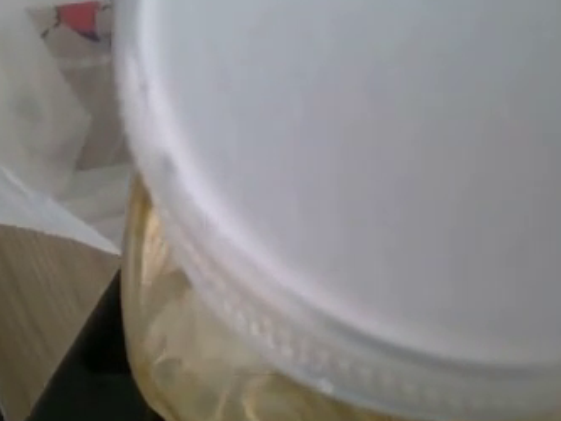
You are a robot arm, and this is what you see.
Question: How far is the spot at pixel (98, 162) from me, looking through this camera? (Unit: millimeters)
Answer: Roughly 410 mm

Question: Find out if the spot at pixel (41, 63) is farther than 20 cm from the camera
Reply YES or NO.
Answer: YES

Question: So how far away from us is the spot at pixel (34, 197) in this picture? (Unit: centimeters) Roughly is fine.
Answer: Roughly 32 cm

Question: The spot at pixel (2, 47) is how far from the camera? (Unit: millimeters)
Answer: Roughly 370 mm

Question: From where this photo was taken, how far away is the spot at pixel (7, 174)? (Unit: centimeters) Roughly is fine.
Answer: Roughly 34 cm

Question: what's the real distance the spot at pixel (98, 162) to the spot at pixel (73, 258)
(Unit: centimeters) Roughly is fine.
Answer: Roughly 8 cm

